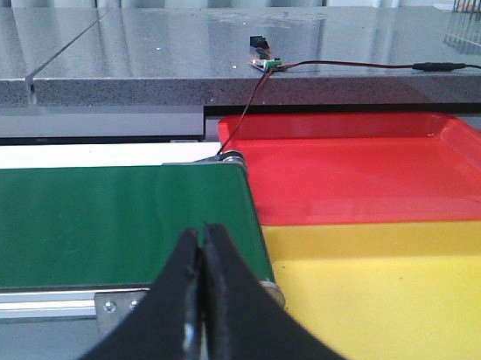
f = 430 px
### What direction, left or right, puts the gripper in line with the yellow tray located at (386, 293)?
Options: right | left
right

### How far ahead along the tool axis is the yellow tray located at (386, 293) from the TCP?
Options: 0.33 metres | 0.09 metres | 0.63 metres | 0.17 metres
0.17 metres

### how far is the yellow tray located at (386, 293) off the gripper line vertically in the hand cam
Options: 0.16 metres down | 0.16 metres up
0.16 metres down

